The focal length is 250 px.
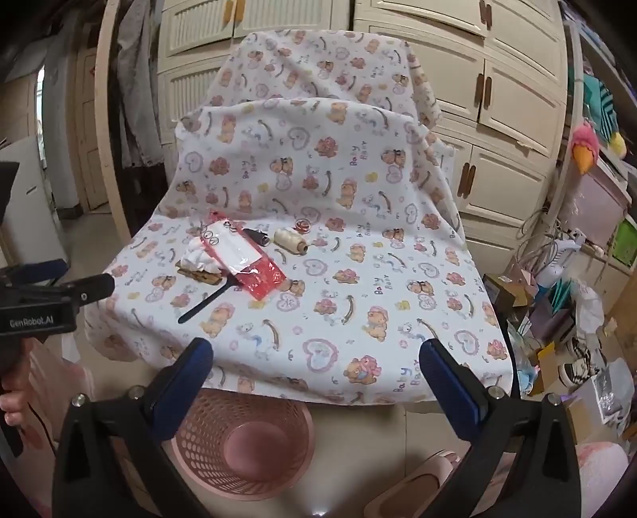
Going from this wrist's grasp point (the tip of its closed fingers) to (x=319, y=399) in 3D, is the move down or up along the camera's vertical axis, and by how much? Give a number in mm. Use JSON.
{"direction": "down", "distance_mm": 99}

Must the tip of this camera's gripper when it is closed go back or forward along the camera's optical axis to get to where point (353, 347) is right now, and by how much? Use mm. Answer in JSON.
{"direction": "forward", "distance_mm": 94}

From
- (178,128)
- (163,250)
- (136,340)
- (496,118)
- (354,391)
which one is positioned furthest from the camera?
(496,118)

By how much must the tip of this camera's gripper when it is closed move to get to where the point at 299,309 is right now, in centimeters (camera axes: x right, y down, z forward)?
(-2.0, 0.6, 13.0)

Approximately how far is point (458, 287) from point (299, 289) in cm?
22.2

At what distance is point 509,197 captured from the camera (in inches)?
23.56

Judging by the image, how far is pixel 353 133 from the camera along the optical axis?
30.4 centimetres

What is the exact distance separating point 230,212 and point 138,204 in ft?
2.739

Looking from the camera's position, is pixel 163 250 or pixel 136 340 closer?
pixel 136 340

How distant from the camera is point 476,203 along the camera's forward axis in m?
0.637

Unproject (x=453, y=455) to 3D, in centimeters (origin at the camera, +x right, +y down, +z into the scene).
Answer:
(33.5, 45.7, 39.6)

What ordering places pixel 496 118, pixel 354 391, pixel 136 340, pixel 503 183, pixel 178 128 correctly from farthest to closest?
pixel 503 183 → pixel 496 118 → pixel 178 128 → pixel 136 340 → pixel 354 391

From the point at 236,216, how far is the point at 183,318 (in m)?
0.225

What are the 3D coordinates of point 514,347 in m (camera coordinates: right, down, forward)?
(0.574, 0.226, 0.506)

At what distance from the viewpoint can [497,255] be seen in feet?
2.406

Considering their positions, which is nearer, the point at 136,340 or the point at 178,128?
the point at 136,340

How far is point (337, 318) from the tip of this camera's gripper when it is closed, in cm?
12.6

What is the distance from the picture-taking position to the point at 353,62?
386 millimetres

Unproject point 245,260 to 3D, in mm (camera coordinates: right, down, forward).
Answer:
(-83, -10, 273)

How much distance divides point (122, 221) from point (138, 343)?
0.479 m

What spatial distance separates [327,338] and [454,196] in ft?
2.119

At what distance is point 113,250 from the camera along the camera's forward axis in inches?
40.06

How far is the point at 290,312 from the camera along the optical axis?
0.834 feet

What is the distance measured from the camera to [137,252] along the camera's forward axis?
31.8cm

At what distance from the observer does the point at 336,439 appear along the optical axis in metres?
0.480

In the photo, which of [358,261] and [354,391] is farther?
[358,261]

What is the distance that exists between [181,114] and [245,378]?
0.725 metres
